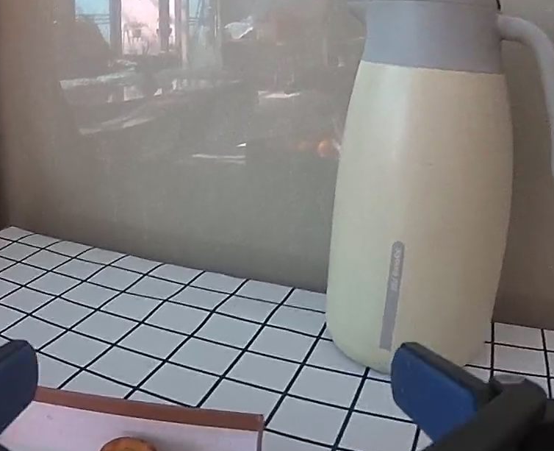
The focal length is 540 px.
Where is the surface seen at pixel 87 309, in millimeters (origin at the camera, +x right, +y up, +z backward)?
(-165, -74, -458)

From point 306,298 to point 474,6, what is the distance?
11.43 inches

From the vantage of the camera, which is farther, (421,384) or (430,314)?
(430,314)

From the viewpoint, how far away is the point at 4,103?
2.075 ft

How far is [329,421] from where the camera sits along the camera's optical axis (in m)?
0.338

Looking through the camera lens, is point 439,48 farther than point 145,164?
No

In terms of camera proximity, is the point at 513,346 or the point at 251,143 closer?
the point at 513,346

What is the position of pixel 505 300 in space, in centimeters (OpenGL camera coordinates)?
(21.2, -6.9, -47.5)

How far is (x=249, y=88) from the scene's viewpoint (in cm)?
51.4

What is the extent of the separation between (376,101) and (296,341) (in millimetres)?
194

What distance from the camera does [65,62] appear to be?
0.581 meters

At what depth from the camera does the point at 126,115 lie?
0.571 m

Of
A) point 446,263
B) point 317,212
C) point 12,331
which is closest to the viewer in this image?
point 446,263

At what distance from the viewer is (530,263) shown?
18.09 inches

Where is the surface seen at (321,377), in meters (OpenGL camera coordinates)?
(0.033, -0.108, -0.383)

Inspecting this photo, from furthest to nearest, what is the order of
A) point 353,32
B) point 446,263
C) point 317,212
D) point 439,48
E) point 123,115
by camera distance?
point 123,115
point 317,212
point 353,32
point 446,263
point 439,48

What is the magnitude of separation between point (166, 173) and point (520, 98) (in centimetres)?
35.9

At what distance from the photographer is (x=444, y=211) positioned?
343mm

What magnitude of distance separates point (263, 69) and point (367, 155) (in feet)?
0.617

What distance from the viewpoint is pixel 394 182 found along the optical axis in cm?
34.8

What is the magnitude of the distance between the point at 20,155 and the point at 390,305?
20.17 inches

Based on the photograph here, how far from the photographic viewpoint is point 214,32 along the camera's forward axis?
509mm

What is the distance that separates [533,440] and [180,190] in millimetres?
516
